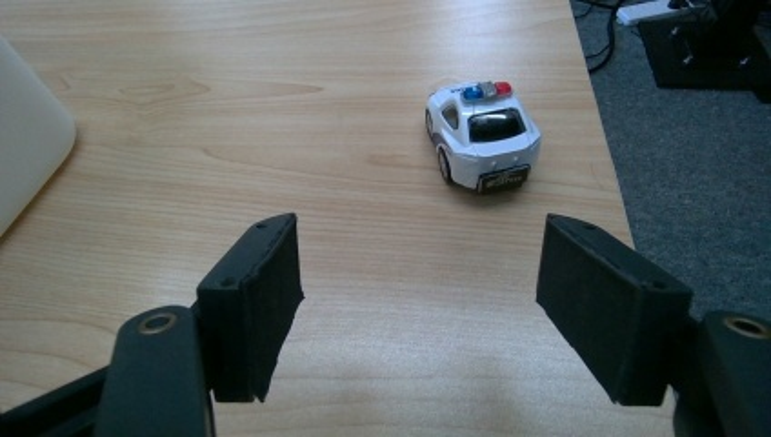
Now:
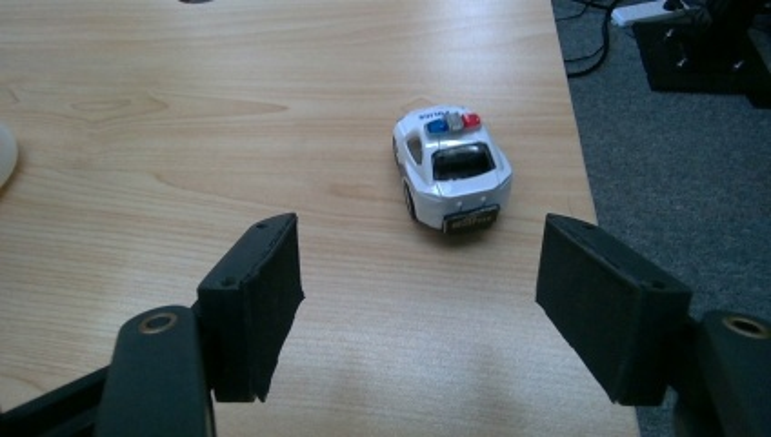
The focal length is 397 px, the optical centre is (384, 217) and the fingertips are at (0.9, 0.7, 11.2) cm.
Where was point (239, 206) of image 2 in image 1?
[283, 175]
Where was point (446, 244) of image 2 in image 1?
[479, 204]
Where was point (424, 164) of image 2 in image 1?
[461, 128]
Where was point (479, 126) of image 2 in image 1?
[510, 93]
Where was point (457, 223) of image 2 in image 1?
[491, 181]
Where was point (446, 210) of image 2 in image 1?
[481, 169]
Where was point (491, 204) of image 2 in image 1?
[523, 164]
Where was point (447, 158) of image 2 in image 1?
[481, 123]
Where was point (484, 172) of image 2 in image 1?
[516, 134]
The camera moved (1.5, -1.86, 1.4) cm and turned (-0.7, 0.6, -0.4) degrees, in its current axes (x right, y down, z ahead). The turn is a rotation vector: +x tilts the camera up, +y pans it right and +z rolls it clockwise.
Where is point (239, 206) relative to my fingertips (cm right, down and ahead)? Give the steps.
Match in image 1: (283, 175)
Lens distortion: small
Corrected for the turn = (283, 175) rotated by (0.7, -0.6, 0.4) degrees = (279, 169)
Shift in x = 279 - 239 = 40 px
Pixels from centre = 279 - 384 = -105 px
Depth = (focal length * move right - pixels from centre * move ahead) / shift = (397 * 1.5 - (-105) * 1.4) / 40 = (595.5 - (-147)) / 40 = 742.5 / 40 = 18.6 cm
Right of the camera = (x - centre x) * depth / focal length = (239 - 384) * 18.6 / 397 = -6.8 cm
Down from the camera = (y - centre y) * depth / focal length = (206 - 217) * 18.6 / 397 = -0.5 cm
From the fingertips = (right, down, depth) - fingertips = (-6.8, -0.5, 18.6) - (0.9, 0.7, 11.2) = (-7.7, -1.2, 7.4) cm
If I closed now, would that point be between the fingertips? no
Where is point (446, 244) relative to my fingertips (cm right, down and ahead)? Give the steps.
Match in image 1: (479, 204)
Lens distortion: small
Corrected for the turn = (479, 204) rotated by (0.7, -0.6, 0.4) degrees = (475, 200)
Shift in y = 200 - 244 = -44 px
Pixels from centre = 200 - 217 = -17 px
Depth = (focal length * move down - pixels from centre * move ahead) / shift = (397 * (-1.86) - (-17) * 1.4) / (-44) = (-738.42 - (-23.8)) / (-44) = -714.62 / (-44) = 16.2 cm
Right of the camera = (x - centre x) * depth / focal length = (446 - 384) * 16.2 / 397 = 2.5 cm
Down from the camera = (y - centre y) * depth / focal length = (244 - 217) * 16.2 / 397 = 1.1 cm
From the fingertips = (right, down, depth) - fingertips = (2.5, 1.1, 16.2) - (0.9, 0.7, 11.2) = (1.6, 0.4, 5.0) cm
If I closed now, would that point be between the fingertips? no
